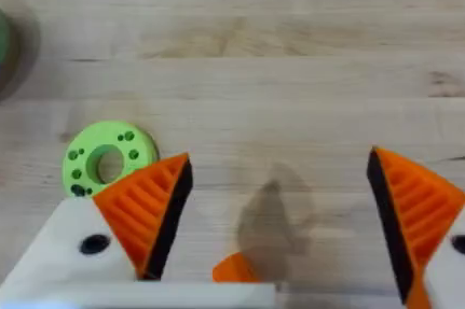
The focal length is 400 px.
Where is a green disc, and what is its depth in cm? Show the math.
Position in the image: (105, 137)
Edges: (62, 176), (143, 132)
Apparent size = √((143 - 62)² + (176 - 132)²) = 92 px
Real size ≈ 8.7 cm
Distance = focal length × real size / apparent size = 400 × 8.7 / 92 = 37.8 cm
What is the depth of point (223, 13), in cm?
42.1
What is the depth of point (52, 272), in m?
0.10
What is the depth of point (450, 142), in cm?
36.9
